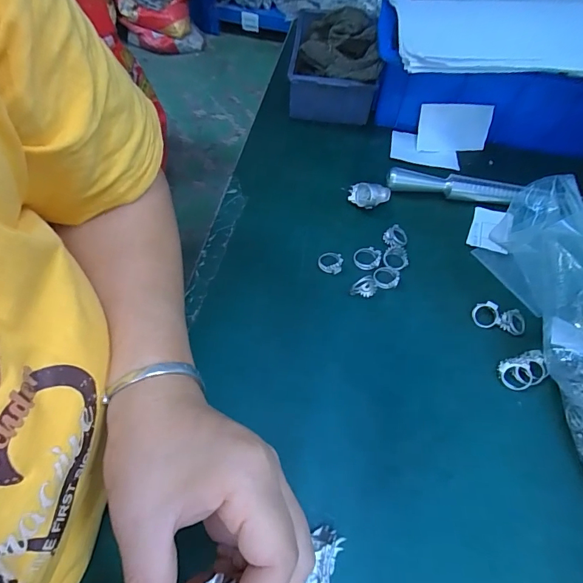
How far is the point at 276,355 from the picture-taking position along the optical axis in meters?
0.310

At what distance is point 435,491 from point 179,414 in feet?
0.613

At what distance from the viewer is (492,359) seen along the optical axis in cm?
31.3

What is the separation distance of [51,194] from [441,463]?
0.944 feet

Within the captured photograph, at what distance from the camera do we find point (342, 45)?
17.07 inches

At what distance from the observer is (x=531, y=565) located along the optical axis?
0.245m

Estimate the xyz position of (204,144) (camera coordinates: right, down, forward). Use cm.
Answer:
(-33.6, -56.9, 153.3)

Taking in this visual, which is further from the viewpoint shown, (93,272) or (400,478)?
(400,478)

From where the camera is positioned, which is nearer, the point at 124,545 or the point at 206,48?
the point at 124,545

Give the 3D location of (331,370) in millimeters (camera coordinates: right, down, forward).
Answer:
(31, 61, 305)

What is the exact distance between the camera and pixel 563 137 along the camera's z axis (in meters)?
0.412

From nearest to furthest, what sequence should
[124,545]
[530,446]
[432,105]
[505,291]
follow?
1. [124,545]
2. [530,446]
3. [505,291]
4. [432,105]

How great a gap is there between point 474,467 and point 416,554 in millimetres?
69

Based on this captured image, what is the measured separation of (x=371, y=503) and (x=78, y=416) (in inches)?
7.41

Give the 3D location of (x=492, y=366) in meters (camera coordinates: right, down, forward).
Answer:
(0.158, 0.059, 0.310)

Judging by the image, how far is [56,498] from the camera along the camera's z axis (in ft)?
0.574

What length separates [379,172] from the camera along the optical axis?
40.8 centimetres

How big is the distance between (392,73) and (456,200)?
14.1cm

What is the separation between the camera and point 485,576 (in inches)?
9.48

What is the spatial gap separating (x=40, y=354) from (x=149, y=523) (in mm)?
84

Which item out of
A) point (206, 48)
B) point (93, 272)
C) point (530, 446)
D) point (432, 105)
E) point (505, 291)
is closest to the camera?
point (93, 272)

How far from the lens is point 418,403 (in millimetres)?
294

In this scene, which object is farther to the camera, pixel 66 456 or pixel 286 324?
pixel 286 324
